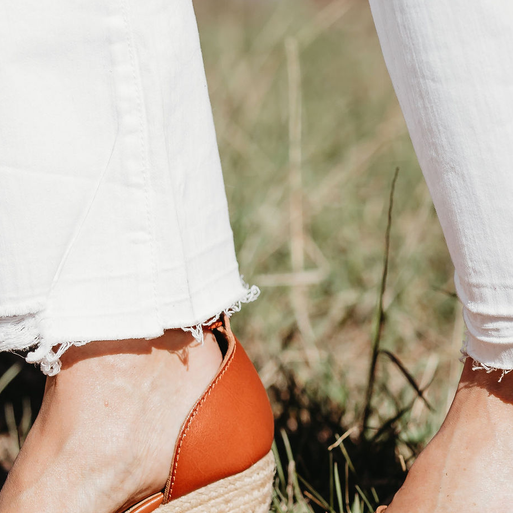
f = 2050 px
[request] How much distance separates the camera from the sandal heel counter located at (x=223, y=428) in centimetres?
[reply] From the lens, the sandal heel counter located at (x=223, y=428) is about 106.5 centimeters away.
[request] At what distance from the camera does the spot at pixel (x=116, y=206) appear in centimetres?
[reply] The image puts the spot at pixel (x=116, y=206) at a depth of 102.5 centimeters.
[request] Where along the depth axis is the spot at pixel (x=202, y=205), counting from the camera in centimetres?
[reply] The estimated depth of the spot at pixel (x=202, y=205) from the camera is 105.9 centimeters.
